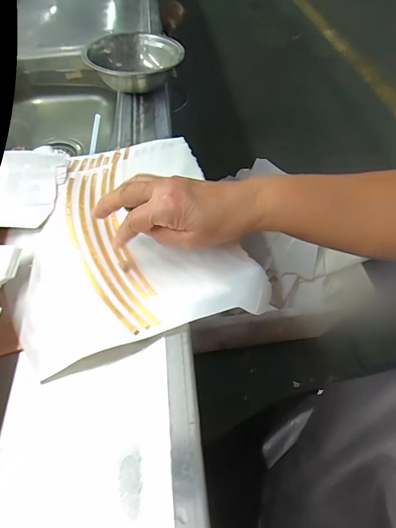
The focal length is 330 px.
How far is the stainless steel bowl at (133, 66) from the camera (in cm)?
57.8
